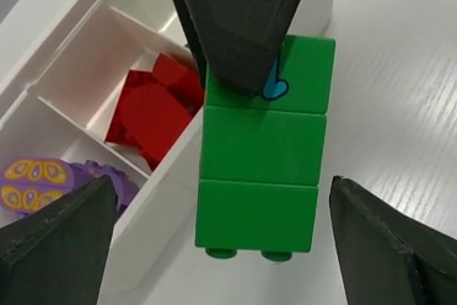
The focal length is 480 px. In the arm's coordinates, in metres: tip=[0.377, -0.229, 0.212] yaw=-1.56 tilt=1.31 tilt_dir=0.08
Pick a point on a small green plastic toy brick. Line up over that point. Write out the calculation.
Small green plastic toy brick: pixel (241, 215)
Going straight down, the gripper lands at: (310, 276)
Gap right in the image ~ 0.012 m (as if seen from straight overhead; perspective puts the point's pixel left of the landing spot)
Gap up in the image ~ -0.013 m (as if seen from straight overhead; perspective puts the point's pixel above the landing spot)
Image right, in the arm's axes = (cos(yaw), sin(yaw)) = (cos(-1.56), sin(-1.56)) = (0.011, -1.000)
Image up, in the arm's axes = (-sin(yaw), cos(yaw)) = (1.000, 0.011)
Move = gap right * image right + gap up * image up = 0.012 * (0.011, -1.000) + (-0.013) * (1.000, 0.011) = (-0.013, -0.012) m
New position = tip + move = (0.377, -0.229) + (-0.013, -0.012) = (0.364, -0.241) m
Length of the move = sqrt((-0.013)**2 + (-0.012)**2) = 0.018 m
Lined up already (within 0.02 m)? 0.018 < 0.02, so yes
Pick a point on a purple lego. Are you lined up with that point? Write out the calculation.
Purple lego: pixel (31, 182)
Going straight down, the gripper lands at: (310, 276)
Gap right in the image ~ -0.174 m
Gap up in the image ~ 0.059 m
Image right, in the arm's axes = (cos(yaw), sin(yaw)) = (cos(-1.56), sin(-1.56)) = (0.011, -1.000)
Image up, in the arm's axes = (-sin(yaw), cos(yaw)) = (1.000, 0.011)
Move = gap right * image right + gap up * image up = -0.174 * (0.011, -1.000) + 0.059 * (1.000, 0.011) = (0.057, 0.175) m
New position = tip + move = (0.377, -0.229) + (0.057, 0.175) = (0.434, -0.054) m
Length of the move = sqrt(0.057**2 + 0.175**2) = 0.184 m
Lined up (within 0.02 m)? 0.184 >= 0.02, so no
